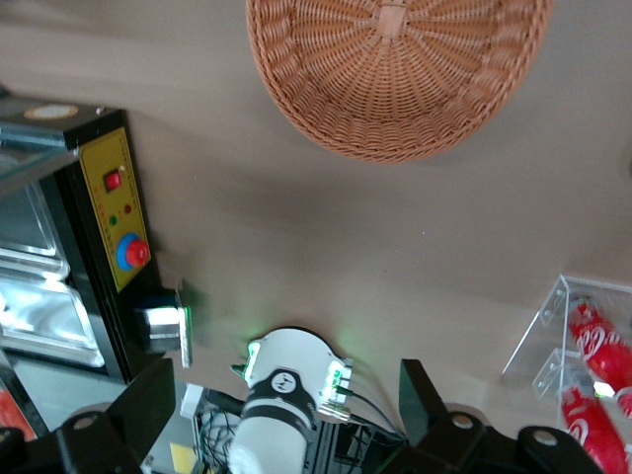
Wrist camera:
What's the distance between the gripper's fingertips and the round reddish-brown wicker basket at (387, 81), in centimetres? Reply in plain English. 37.6cm in a straight line.
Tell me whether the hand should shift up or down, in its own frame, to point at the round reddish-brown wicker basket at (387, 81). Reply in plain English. Shift up.
